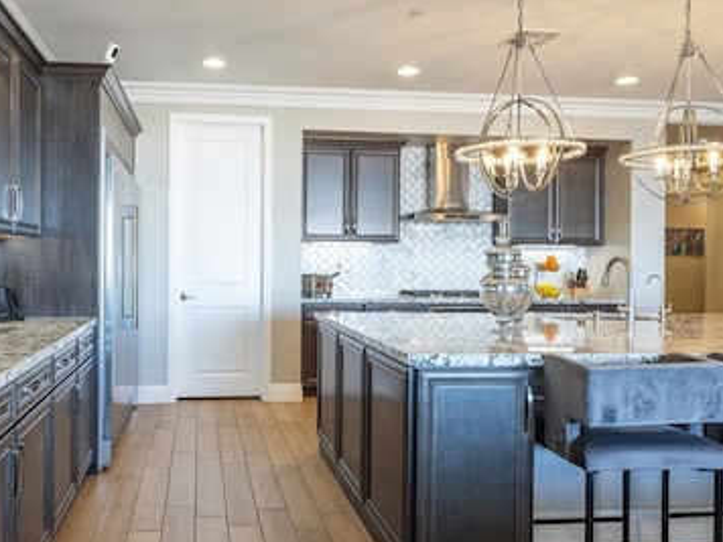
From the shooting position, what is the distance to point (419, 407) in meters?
2.53

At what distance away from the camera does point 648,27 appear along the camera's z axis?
4936 mm

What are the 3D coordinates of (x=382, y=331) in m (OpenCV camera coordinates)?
(0.09, 0.28, 3.30)

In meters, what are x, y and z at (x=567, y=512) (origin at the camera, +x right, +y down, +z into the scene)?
(0.82, 0.98, 2.99)

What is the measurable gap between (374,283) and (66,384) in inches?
175

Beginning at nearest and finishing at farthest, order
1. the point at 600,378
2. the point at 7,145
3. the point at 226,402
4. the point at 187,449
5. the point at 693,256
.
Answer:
the point at 600,378
the point at 7,145
the point at 187,449
the point at 226,402
the point at 693,256

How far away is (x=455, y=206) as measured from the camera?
22.7 feet

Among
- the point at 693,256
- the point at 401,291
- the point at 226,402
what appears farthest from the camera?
the point at 693,256

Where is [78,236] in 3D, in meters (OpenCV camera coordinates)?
(-1.58, -0.19, 3.93)

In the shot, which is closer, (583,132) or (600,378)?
(600,378)

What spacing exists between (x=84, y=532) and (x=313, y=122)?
14.0ft

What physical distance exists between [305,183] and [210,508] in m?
3.86

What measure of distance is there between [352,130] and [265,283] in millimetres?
1518

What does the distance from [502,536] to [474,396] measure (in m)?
0.51

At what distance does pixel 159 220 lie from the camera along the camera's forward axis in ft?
19.9

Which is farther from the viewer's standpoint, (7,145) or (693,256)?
(693,256)

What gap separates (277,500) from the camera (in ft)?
11.5

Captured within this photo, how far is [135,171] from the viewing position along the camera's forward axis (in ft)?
19.4

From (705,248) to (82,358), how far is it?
8.98 m

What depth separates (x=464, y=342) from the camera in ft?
9.48

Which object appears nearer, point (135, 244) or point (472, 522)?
point (472, 522)

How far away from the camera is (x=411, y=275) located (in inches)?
285

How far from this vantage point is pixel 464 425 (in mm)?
2562
